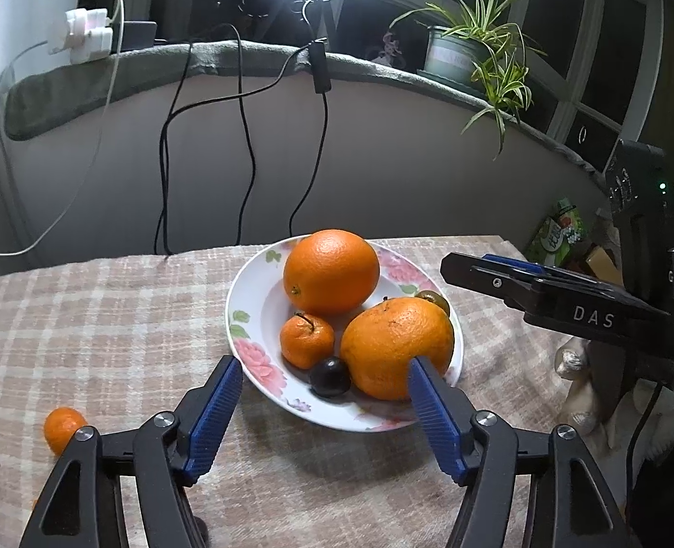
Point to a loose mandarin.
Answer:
[62, 428]

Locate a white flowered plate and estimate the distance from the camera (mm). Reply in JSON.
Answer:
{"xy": [254, 309], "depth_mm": 207}

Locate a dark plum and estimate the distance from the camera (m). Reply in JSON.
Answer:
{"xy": [330, 377], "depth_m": 0.169}

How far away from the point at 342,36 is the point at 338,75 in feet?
2.67

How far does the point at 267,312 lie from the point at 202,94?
0.883ft

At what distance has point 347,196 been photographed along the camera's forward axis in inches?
17.91

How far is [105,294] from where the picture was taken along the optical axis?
0.20 meters

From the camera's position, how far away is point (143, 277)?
0.23m

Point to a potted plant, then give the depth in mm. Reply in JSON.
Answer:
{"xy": [471, 54], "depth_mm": 367}

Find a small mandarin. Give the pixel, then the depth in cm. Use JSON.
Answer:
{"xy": [307, 341], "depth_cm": 18.3}

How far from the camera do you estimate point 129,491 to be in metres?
0.11

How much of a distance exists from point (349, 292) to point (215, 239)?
0.983ft

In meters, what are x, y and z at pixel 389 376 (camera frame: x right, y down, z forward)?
(0.029, 0.056, 0.155)

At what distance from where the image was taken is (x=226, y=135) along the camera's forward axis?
0.33 meters

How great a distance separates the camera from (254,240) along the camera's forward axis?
45.3 centimetres

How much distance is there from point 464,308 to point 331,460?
8.20 inches

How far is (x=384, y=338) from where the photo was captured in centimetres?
16.0

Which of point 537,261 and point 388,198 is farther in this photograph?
point 537,261

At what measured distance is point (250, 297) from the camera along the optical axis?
20.9cm

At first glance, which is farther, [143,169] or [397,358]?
[143,169]

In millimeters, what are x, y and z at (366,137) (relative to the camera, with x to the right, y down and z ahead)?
(44, -197, 394)

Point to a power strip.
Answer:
(88, 34)

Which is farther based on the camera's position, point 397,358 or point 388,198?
point 388,198
